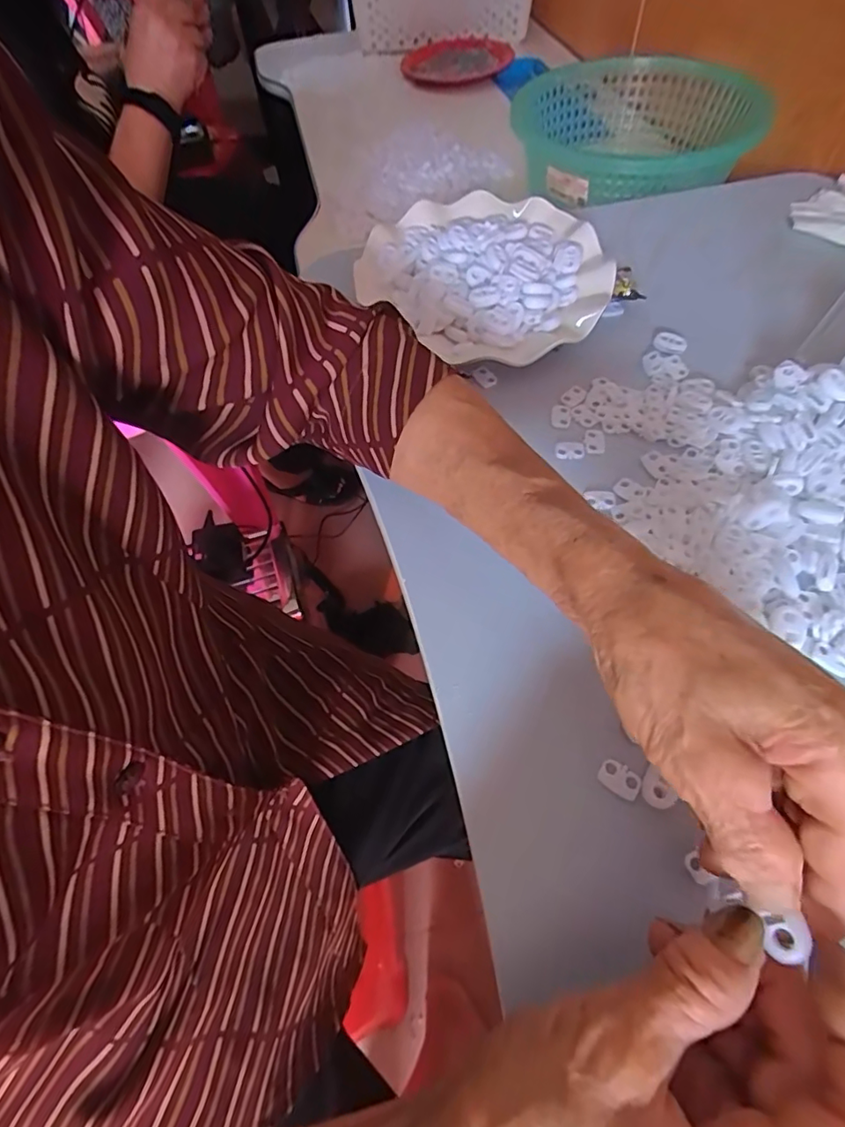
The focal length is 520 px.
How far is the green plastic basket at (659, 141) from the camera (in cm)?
52.4
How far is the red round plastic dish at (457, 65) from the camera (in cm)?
81.2
